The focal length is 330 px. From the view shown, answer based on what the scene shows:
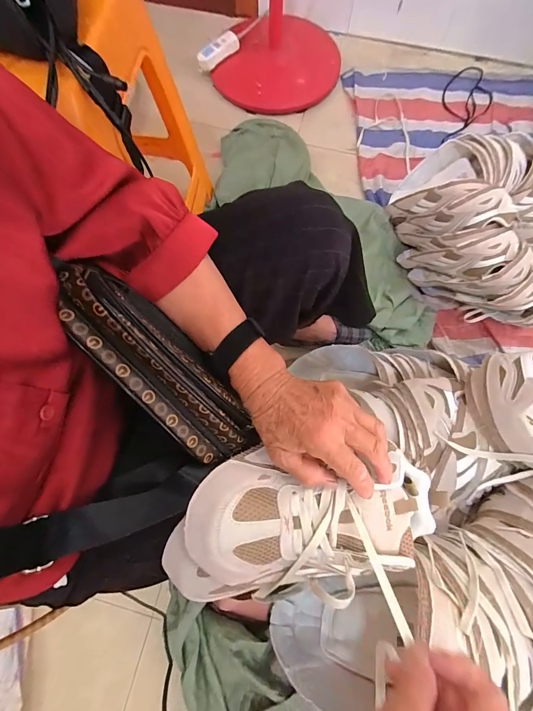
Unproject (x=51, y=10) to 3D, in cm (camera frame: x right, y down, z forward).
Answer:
(-25.4, -40.7, 39.0)

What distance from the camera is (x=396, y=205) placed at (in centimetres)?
81.4

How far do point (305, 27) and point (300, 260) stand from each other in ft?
4.854

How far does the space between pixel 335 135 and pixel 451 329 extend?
72.3 cm

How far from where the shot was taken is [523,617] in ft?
1.025

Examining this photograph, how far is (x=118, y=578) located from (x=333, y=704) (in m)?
0.259

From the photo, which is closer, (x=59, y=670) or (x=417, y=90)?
(x=59, y=670)

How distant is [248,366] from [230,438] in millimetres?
70

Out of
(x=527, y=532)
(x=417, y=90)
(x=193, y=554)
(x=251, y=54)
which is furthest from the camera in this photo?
(x=251, y=54)

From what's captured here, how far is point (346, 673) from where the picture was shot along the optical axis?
36.5 centimetres

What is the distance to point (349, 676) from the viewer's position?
0.362 meters

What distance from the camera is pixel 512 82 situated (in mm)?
1086

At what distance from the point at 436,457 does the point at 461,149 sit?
0.785 m

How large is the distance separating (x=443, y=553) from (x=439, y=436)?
0.127 meters

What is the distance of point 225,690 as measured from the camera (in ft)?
1.803

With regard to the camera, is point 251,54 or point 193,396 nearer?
point 193,396

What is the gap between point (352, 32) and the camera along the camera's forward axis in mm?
1342

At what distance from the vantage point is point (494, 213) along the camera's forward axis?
66.5cm

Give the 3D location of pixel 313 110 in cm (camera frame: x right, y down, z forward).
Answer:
(16.3, -84.7, 114.0)

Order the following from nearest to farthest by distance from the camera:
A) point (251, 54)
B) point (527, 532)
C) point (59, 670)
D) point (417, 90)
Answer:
point (527, 532) → point (59, 670) → point (417, 90) → point (251, 54)

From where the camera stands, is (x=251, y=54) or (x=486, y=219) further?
(x=251, y=54)

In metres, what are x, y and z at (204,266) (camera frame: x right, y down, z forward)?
(-0.060, -0.086, 0.319)

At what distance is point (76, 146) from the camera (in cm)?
26.0
